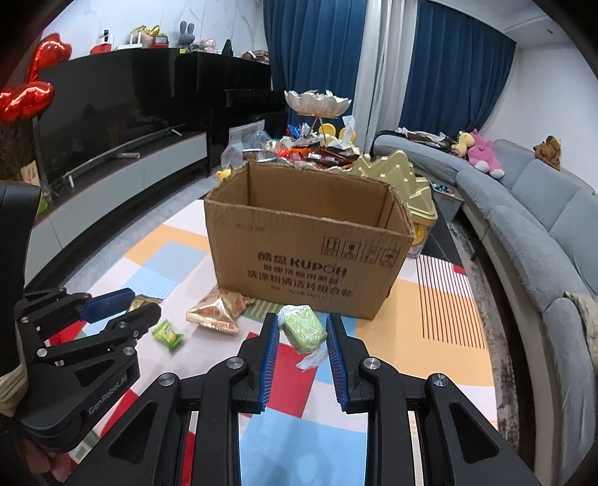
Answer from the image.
* **larger camera distance the gold-and-red snack bag near (219, 308) or the green wrapped snack near (303, 329):** the gold-and-red snack bag
* **the spot at (188, 119)/the small green candy near (168, 335) closer to camera:** the small green candy near (168, 335)
* **point-to-point distance the gold-and-red snack bag near (219, 308)–the small green candy near (168, 335):** 8 centimeters
* **distance from camera to the spot at (363, 178):** 33 centimeters
* **the green wrapped snack near (303, 329) to the gold tree-shaped tin near (407, 183) dist:** 38 centimeters
